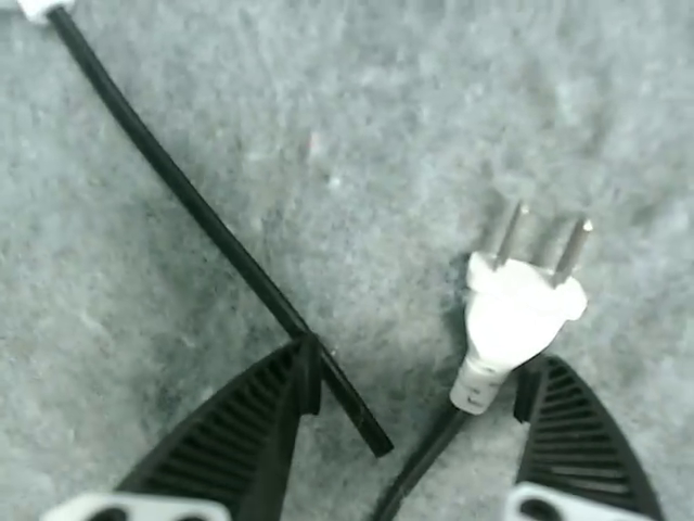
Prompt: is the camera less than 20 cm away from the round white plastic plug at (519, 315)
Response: yes

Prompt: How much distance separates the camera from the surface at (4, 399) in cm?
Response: 17.4 cm

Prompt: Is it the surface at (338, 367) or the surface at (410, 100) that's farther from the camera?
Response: the surface at (338, 367)

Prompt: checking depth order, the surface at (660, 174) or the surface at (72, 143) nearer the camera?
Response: the surface at (660, 174)

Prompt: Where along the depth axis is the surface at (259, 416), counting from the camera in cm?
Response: 9.8 cm

